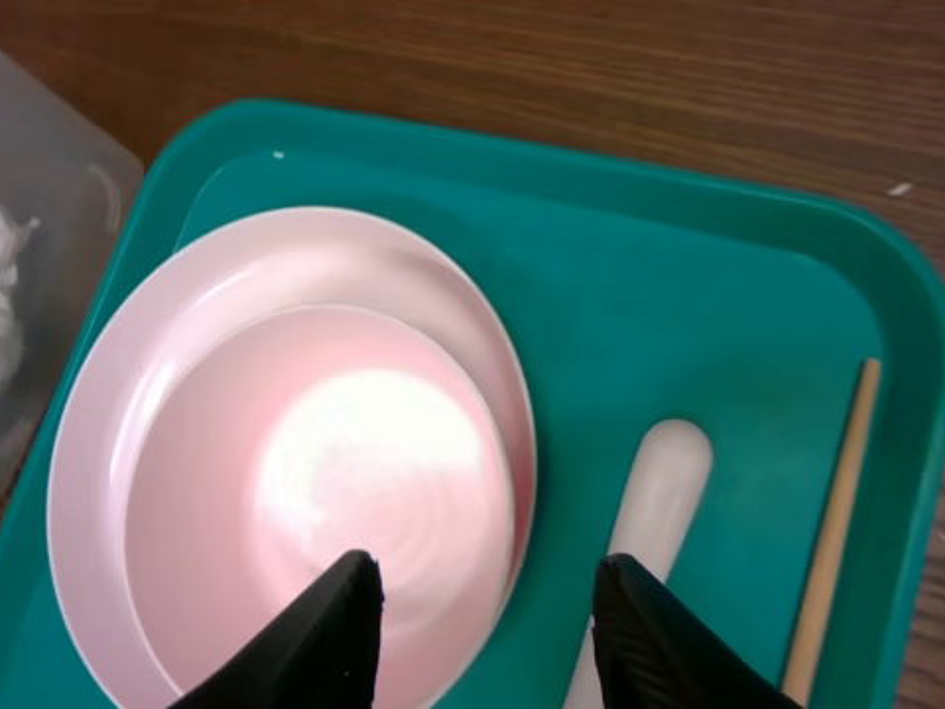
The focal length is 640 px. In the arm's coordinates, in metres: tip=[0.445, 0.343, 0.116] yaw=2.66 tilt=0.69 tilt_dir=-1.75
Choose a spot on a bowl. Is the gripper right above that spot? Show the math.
Bowl: pixel (353, 483)
Spot straight below the gripper: (571, 539)
Error right in the image ≈ -0.075 m
Error up in the image ≈ 0.017 m
Image right, in the arm's axes = (cos(yaw), sin(yaw)) = (cos(2.66), sin(2.66)) = (-0.886, 0.463)
Image up, in the arm's axes = (-sin(yaw), cos(yaw)) = (-0.463, -0.886)
Move = error right * image right + error up * image up = -0.075 * (-0.886, 0.463) + 0.017 * (-0.463, -0.886) = (0.059, -0.050) m
Target = tip + move = (0.445, 0.343) + (0.059, -0.050) = (0.504, 0.293) m
Length of the move = sqrt(0.059^2 + (-0.050)^2) = 0.077 m
Lined up (within 0.02 m)? 0.077 >= 0.02, so no
